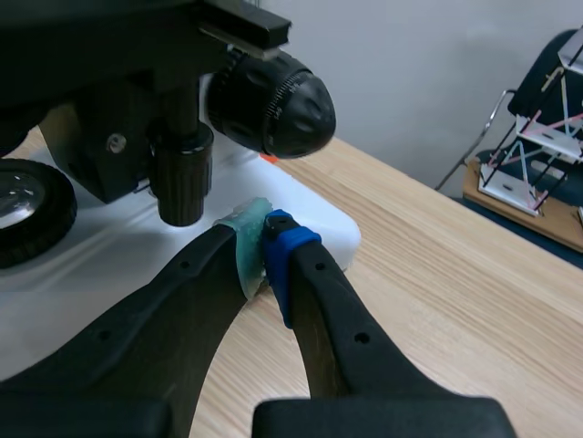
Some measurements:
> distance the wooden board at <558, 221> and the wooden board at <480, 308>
About 0.826 metres, straight-line.
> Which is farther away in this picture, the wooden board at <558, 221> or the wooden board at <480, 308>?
It would be the wooden board at <558, 221>.
